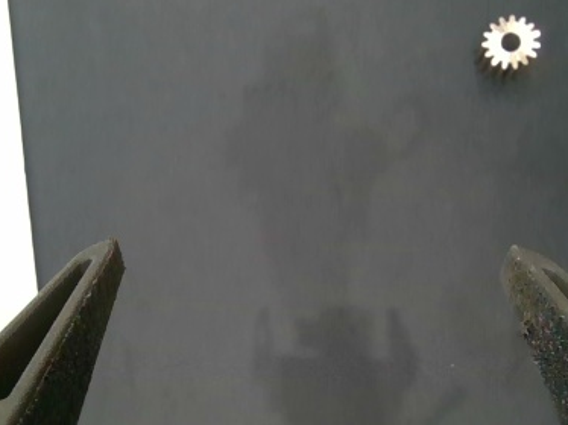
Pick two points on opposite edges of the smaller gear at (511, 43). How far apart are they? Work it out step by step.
True span: about 4.3 cm
Edges: (482, 43), (539, 43)
Apparent span = 539 - 482 = 57 px
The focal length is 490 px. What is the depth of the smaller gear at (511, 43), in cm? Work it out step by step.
Distance from the camera = focal length * true span / apparent span = 490 * 4.3 / 57 = 37.0 cm
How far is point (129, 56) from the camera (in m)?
0.448
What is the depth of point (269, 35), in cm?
43.2
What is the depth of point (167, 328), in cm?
43.7
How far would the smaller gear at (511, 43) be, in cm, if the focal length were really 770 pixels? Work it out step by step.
Distance from the camera = focal length * true span / apparent span = 770 * 4.3 / 57 = 58.1 cm
